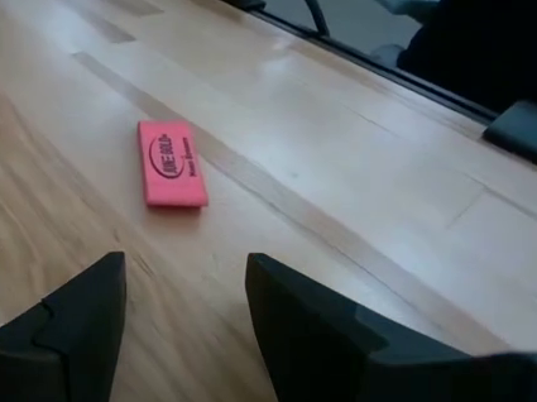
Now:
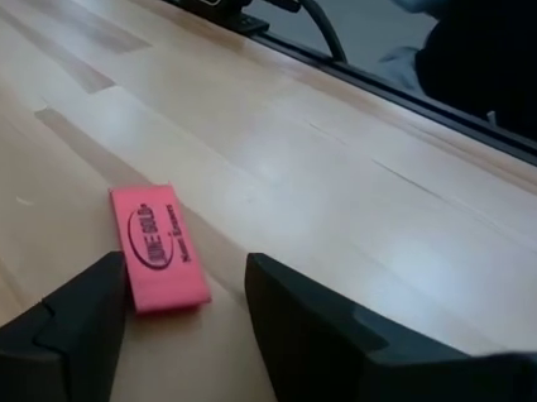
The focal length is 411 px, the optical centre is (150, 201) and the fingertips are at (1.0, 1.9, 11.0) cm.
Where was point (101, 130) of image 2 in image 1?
[126, 70]
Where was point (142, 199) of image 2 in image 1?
[163, 130]
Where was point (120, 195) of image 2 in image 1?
[146, 126]
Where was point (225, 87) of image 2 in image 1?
[228, 49]
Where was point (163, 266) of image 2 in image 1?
[174, 176]
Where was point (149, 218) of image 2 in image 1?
[167, 144]
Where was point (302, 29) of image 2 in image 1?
[294, 10]
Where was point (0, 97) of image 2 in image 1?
[40, 42]
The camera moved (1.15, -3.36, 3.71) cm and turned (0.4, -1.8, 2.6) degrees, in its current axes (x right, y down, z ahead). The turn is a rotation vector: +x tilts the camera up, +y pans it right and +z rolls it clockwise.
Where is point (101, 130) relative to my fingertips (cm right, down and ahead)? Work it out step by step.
Same point in image 1: (126, 70)
Lens distortion: small
Corrected for the turn = (126, 70) rotated by (-0.4, 1.8, -2.6) degrees = (133, 74)
Disparity in y = 74 − 130 = -56 px
Pixels from centre = 74 − 201 = -127 px
Depth = (focal length × move down − pixels from centre × move ahead) ÷ disparity = (411 × (-3.36) − (-127) × 3.71) ÷ (-56) = (-1380.96 − (-471.17)) ÷ (-56) = -909.79 ÷ (-56) = 16.2 cm
Right of the camera = (x − centre x) × depth ÷ focal length = (101 − 150) × 16.2 ÷ 411 = -1.9 cm
Down from the camera = (y − centre y) × depth ÷ focal length = (130 − 201) × 16.2 ÷ 411 = -2.8 cm
From the fingertips = (right, down, depth) − fingertips = (-1.9, -2.8, 16.2) − (1.0, 1.9, 11.0) = (-2.9, -4.7, 5.2) cm
Between the fingers? no
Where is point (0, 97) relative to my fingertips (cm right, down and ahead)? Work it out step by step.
Same point in image 1: (40, 42)
Lens distortion: small
Corrected for the turn = (40, 42) rotated by (-0.4, 1.8, -2.6) degrees = (47, 51)
Disparity in x = 47 − 0 = 47 px
Pixels from centre = 47 − 150 = -103 px
Depth = (focal length × move right − pixels from centre × move ahead) ÷ disparity = (411 × 1.15 − (-103) × 3.71) ÷ 47 = (472.65 − (-382.13)) ÷ 47 = 854.78 ÷ 47 = 18.2 cm
Right of the camera = (x − centre x) × depth ÷ focal length = (0 − 150) × 18.2 ÷ 411 = -6.6 cm
Down from the camera = (y − centre y) × depth ÷ focal length = (97 − 201) × 18.2 ÷ 411 = -4.6 cm
From the fingertips = (right, down, depth) − fingertips = (-6.6, -4.6, 18.2) − (1.0, 1.9, 11.0) = (-7.6, -6.5, 7.2) cm
Between the fingers? no
